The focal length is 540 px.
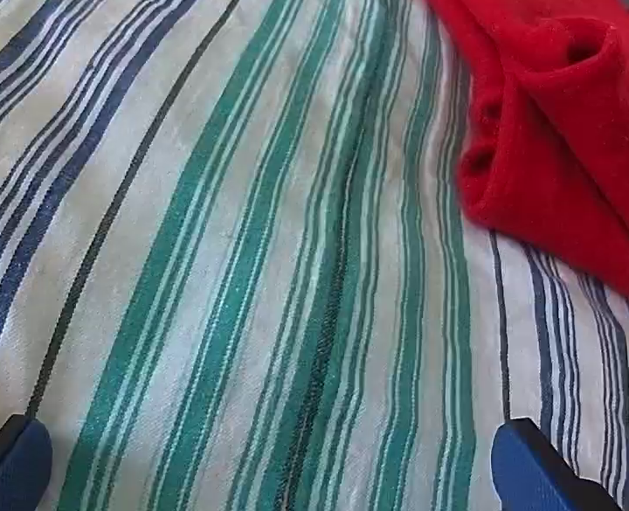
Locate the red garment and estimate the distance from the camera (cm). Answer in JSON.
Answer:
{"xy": [597, 126], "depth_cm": 17.8}

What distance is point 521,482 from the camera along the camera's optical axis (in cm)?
9.6

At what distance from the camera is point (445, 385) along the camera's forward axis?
0.143 meters

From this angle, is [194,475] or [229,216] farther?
[229,216]

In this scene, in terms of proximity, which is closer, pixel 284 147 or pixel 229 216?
pixel 229 216

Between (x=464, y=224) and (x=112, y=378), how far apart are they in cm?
12.3

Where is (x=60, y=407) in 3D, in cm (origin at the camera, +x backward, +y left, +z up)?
(-10.2, 5.3, -3.2)

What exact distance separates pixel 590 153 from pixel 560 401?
9.3 centimetres

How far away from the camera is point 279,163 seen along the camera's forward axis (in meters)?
0.157

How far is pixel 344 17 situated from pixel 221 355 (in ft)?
0.507

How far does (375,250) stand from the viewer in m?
0.156

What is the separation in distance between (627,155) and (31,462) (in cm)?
21.5

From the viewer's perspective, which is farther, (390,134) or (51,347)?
(390,134)

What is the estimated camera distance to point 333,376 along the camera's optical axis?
131mm

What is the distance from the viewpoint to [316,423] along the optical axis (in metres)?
0.124

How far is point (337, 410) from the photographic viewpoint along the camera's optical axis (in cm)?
12.7

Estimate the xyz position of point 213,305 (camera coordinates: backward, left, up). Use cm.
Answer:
(-12.7, 2.4, -1.2)

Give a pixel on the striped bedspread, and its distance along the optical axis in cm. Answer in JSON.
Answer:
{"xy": [100, 126], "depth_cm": 13.9}

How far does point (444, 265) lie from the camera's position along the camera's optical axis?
0.541 ft
